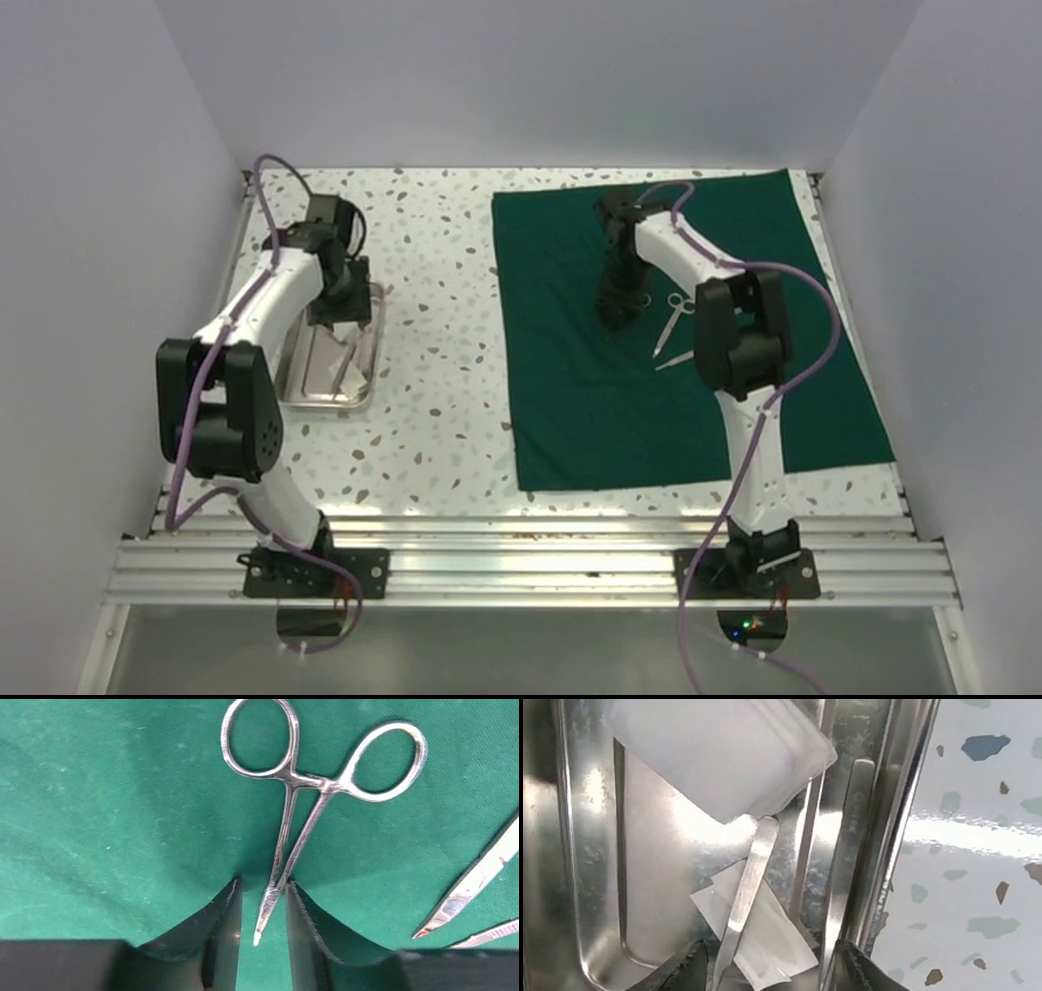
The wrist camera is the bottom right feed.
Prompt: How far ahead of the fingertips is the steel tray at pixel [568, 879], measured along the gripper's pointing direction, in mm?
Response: 72 millimetres.

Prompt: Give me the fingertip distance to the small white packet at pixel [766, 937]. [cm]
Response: 9 centimetres.

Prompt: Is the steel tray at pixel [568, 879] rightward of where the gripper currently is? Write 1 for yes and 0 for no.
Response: 0

